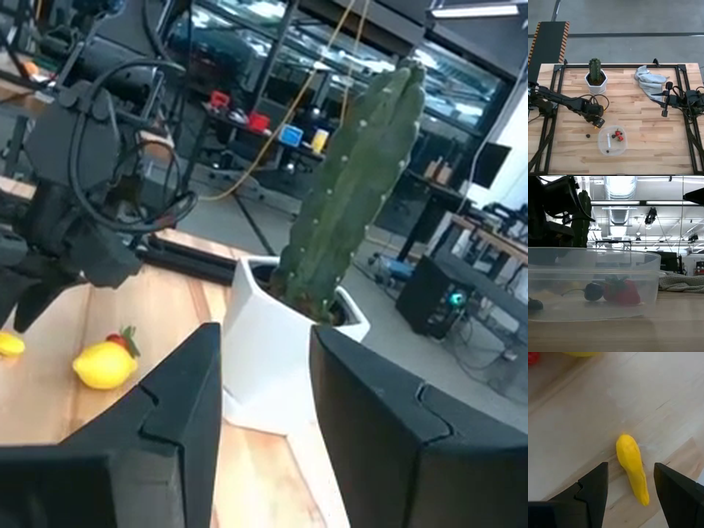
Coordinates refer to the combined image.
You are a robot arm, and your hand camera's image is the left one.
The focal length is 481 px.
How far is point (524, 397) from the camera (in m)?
3.14
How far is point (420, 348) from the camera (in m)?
3.26
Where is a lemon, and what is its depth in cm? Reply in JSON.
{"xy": [106, 364], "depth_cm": 42.9}
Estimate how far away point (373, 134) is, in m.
0.39
